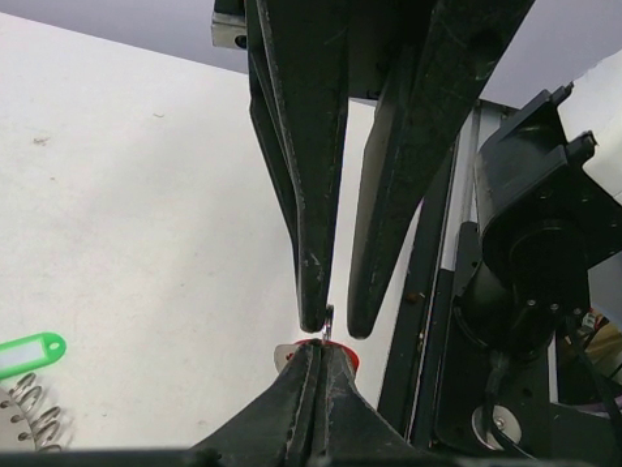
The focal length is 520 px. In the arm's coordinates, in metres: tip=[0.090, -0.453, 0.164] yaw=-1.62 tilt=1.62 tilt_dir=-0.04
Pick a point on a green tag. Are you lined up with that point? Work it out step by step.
Green tag: at (21, 356)
Going straight down, the gripper lands at: (321, 357)
Gap right in the picture ≈ -0.158 m
Gap up in the picture ≈ 0.080 m
Picture right, in the arm's axes = (cos(yaw), sin(yaw)) = (cos(-1.62), sin(-1.62)) = (-0.049, -0.999)
Picture up, in the arm's axes = (-sin(yaw), cos(yaw)) = (0.999, -0.049)
Move = gap right × picture right + gap up × picture up = -0.158 × (-0.049, -0.999) + 0.080 × (0.999, -0.049) = (0.088, 0.154) m
Goal = tip + move = (0.090, -0.453) + (0.088, 0.154) = (0.178, -0.299) m
Length of the move = √(0.088² + 0.154²) = 0.177 m
Lined up (within 0.02 m)? 0.177 ≥ 0.02, so no
